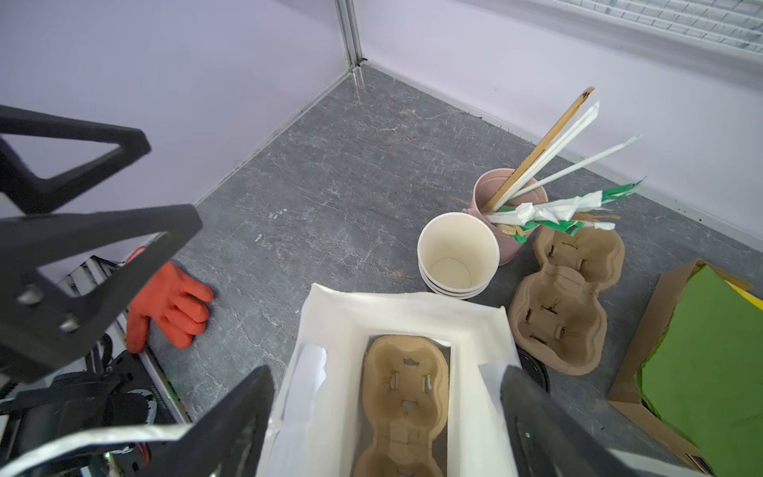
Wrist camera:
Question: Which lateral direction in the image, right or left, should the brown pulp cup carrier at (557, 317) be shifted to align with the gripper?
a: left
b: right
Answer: a

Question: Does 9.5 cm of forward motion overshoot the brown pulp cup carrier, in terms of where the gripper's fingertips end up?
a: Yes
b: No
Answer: b

